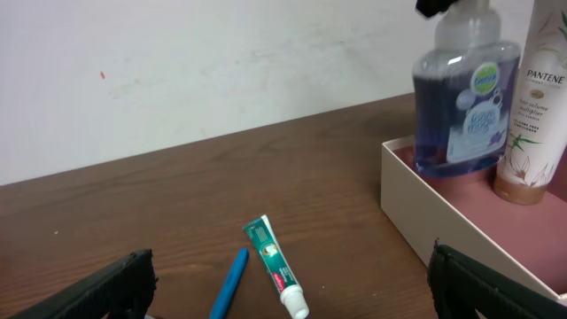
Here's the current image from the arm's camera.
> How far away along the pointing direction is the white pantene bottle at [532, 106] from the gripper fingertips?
~198 mm.
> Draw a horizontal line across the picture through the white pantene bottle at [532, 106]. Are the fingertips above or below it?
Below.
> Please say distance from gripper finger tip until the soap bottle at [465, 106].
~204 mm.
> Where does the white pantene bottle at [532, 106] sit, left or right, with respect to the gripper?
Right.
